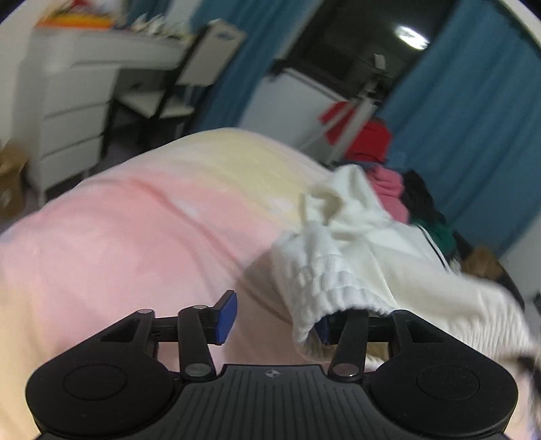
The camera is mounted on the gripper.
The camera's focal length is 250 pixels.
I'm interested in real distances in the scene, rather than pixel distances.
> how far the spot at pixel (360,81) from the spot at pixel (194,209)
66.8 inches
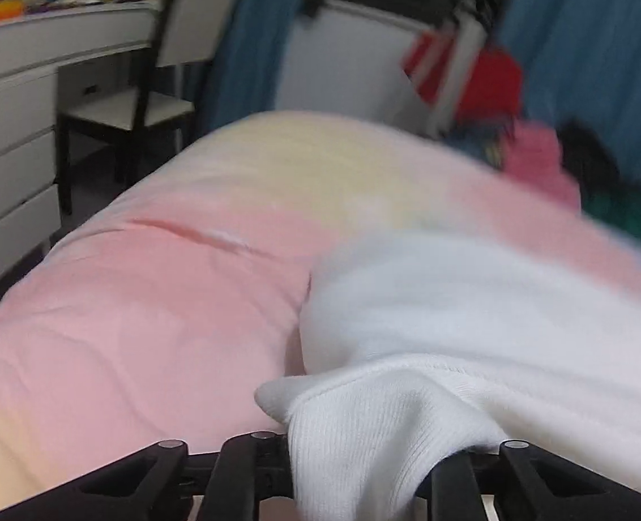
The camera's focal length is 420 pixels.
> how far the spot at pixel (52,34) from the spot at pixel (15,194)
16.9 inches
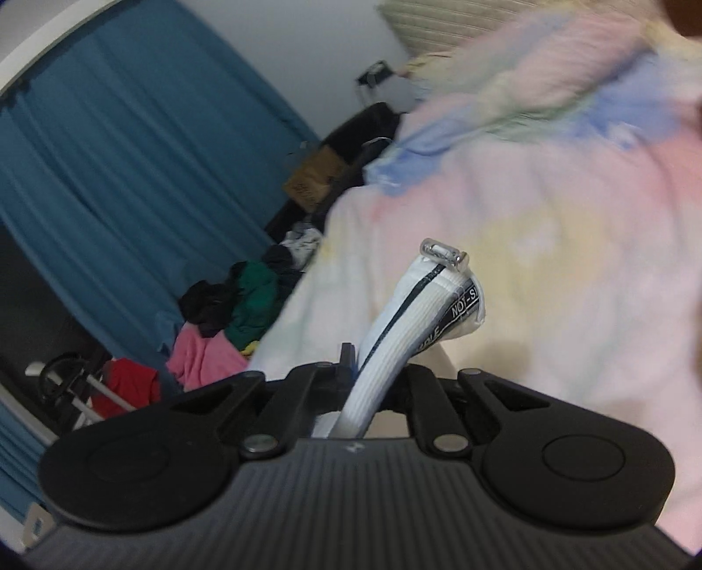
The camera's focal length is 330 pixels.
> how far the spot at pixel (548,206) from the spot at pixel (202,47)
81.4 inches
